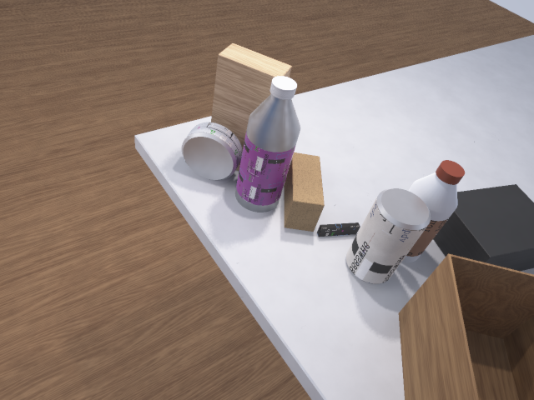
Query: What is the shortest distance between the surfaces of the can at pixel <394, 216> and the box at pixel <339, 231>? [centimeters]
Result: 2.0
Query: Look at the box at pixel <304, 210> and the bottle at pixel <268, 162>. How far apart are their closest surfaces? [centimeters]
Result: 0.7
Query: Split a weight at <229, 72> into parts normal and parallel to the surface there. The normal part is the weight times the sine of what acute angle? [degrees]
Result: 0
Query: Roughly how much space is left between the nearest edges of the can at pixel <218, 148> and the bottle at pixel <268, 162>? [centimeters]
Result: 0.5
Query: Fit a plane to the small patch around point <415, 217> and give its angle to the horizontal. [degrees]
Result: 0
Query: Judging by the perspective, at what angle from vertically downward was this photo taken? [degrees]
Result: 45
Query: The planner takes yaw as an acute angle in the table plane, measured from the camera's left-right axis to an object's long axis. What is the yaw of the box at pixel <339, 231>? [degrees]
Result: 13
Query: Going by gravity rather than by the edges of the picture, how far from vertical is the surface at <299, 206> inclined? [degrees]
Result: 1
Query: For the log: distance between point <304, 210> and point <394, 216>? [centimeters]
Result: 13.1
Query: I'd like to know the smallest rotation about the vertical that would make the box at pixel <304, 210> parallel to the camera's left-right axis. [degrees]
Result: 89
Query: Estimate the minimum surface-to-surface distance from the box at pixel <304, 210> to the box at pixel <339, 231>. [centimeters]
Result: 0.5
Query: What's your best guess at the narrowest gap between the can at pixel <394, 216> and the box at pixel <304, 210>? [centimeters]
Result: 5.5
